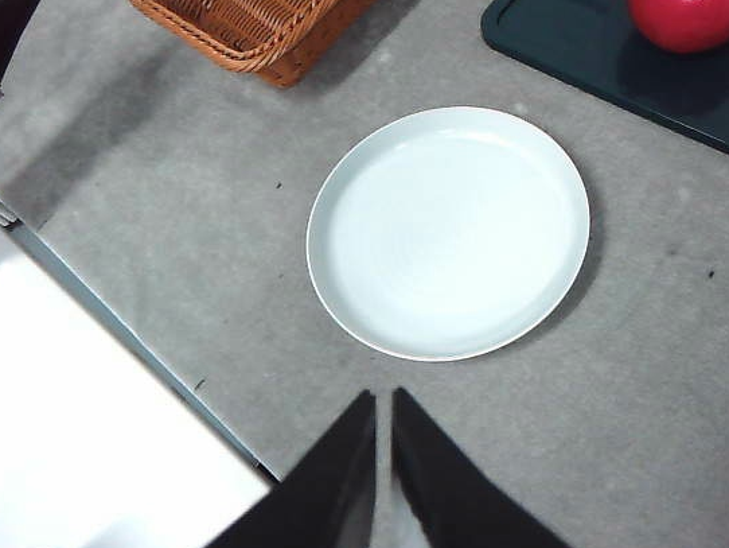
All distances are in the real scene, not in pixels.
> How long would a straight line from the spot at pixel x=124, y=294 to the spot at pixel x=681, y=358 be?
Approximately 383 mm.
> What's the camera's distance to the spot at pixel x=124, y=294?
Approximately 467 mm.
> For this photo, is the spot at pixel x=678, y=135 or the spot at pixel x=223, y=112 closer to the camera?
The spot at pixel x=678, y=135.
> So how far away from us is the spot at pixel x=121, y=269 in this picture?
Approximately 477 mm.
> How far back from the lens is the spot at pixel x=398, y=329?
Approximately 385 mm.
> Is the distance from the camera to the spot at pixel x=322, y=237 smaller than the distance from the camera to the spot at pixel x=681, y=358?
No.
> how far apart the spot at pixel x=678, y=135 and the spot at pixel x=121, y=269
Approximately 411 mm.
